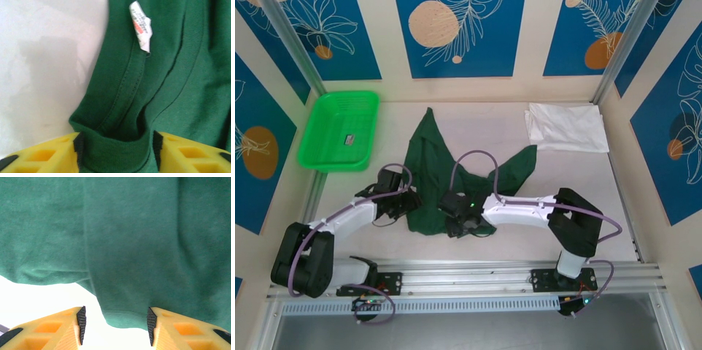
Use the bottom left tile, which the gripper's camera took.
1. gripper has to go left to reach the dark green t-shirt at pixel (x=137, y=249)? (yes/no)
No
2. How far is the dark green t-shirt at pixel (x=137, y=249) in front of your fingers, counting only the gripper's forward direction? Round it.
0.01 m along the approach axis.
